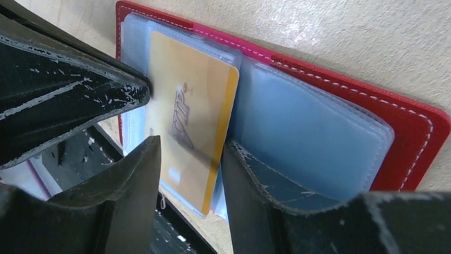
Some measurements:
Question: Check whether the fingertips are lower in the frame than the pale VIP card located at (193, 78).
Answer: Yep.

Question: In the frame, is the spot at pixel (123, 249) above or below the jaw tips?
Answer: Below.

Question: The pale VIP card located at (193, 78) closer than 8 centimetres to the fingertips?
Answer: Yep.

